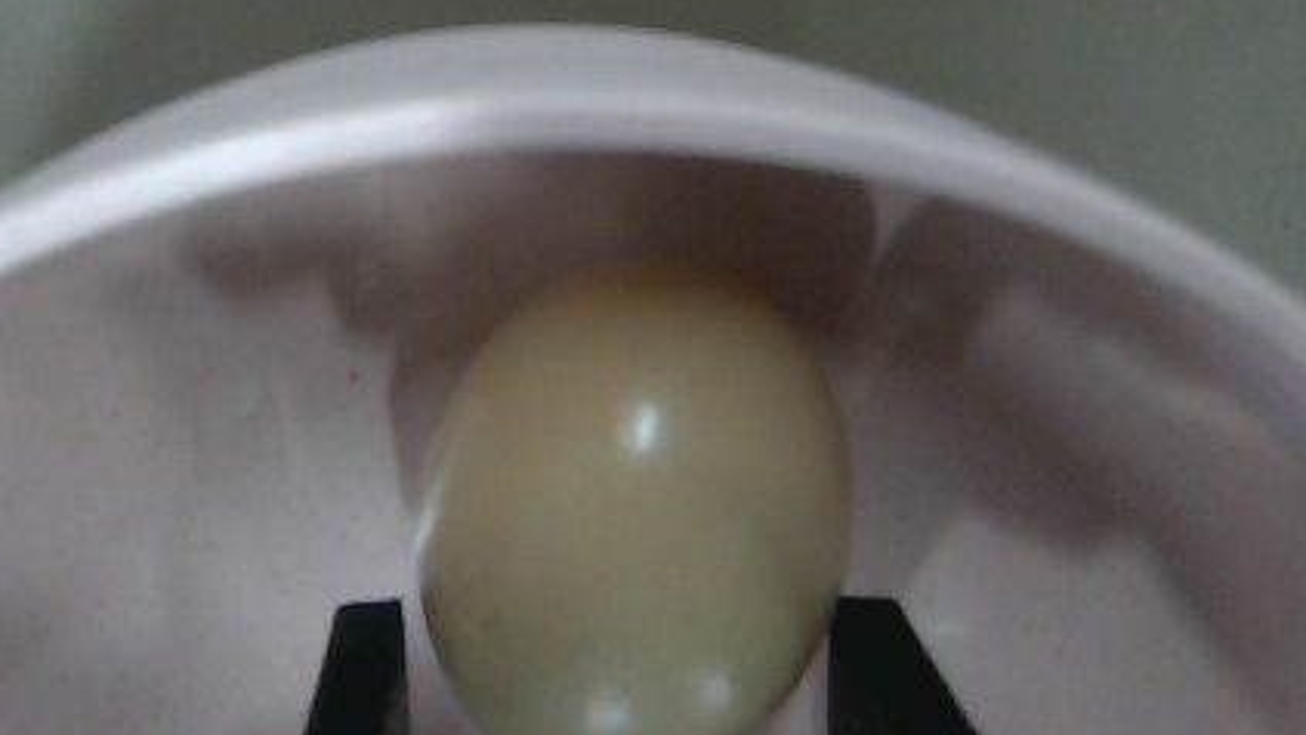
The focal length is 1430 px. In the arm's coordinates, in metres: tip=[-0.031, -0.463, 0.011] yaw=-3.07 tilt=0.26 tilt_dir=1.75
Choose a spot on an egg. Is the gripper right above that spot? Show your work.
Egg: pixel (634, 517)
Where the gripper would land: (597, 575)
Gap right in the picture ≈ 0.000 m
Gap up in the picture ≈ 0.038 m
Picture right, in the arm's axes = (cos(yaw), sin(yaw)) = (cos(-3.07), sin(-3.07)) = (-0.997, -0.072)
Picture up, in the arm's axes = (-sin(yaw), cos(yaw)) = (0.072, -0.997)
Move = gap right × picture right + gap up × picture up = 0.000 × (-0.997, -0.072) + 0.038 × (0.072, -0.997) = (0.003, -0.038) m
Goal = tip + move = (-0.031, -0.463) + (0.003, -0.038) = (-0.028, -0.501) m
Distance to move = √(0.003² + (-0.038)²) = 0.038 m
Lined up (within 0.02 m)? 0.038 ≥ 0.02, so no
